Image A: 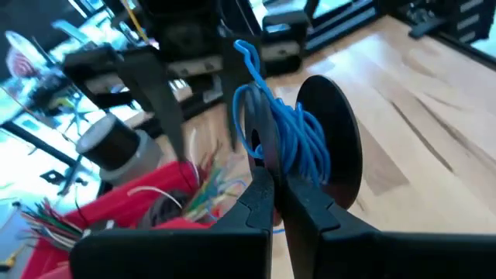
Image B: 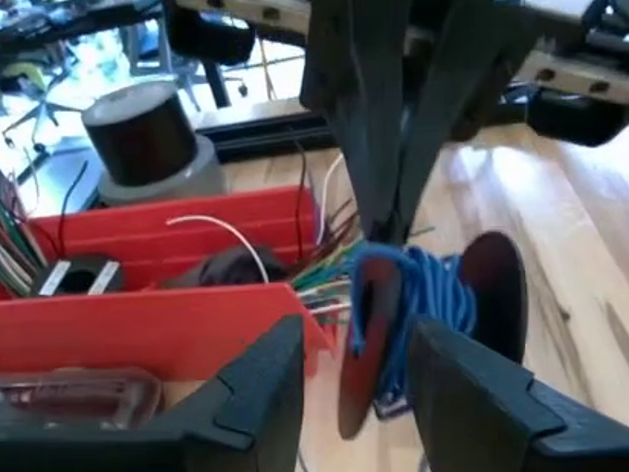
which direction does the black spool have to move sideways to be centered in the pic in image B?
Right.
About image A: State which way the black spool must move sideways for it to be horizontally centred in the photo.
Right.
